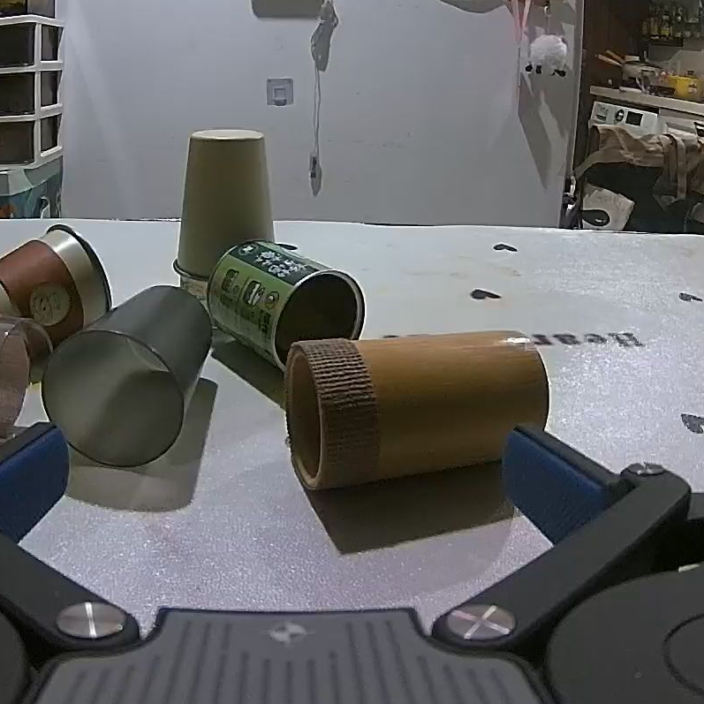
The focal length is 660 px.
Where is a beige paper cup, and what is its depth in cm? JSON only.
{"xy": [225, 210], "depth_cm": 46.8}
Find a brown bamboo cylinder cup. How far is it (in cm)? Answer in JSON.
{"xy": [402, 405], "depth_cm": 28.5}
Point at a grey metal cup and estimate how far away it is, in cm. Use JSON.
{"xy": [117, 386], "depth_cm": 30.7}
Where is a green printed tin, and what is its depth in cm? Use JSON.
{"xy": [269, 299], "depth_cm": 39.7}
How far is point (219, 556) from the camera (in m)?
0.26
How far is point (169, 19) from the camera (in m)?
1.25
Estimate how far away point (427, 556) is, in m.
0.26
